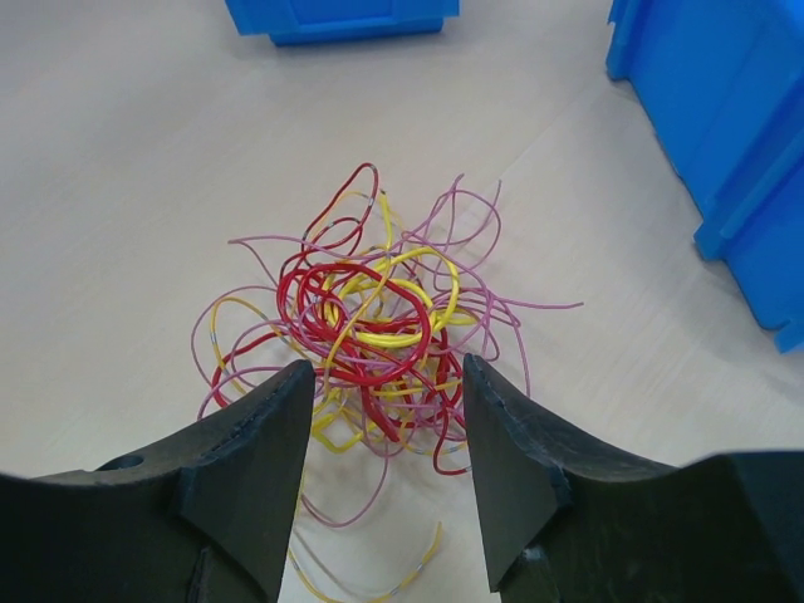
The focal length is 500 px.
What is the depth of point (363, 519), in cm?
21.8
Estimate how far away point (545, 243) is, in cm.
26.8
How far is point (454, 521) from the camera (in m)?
0.213
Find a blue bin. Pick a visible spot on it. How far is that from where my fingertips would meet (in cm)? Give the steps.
Where the fingertips would meet: at (387, 369), depth ≈ 14.9 cm
Blue bin: at (292, 21), depth ≈ 32.8 cm
Forward = object depth - fingertip depth = 32.8 - 14.9 = 17.9 cm
Right of the fingertips ≈ -7.0 cm
Down from the fingertips ≈ -20.8 cm
Total distance = √(forward² + right² + down²) = √(17.9² + (-7.0)² + (-20.8)²) = 28.3 cm
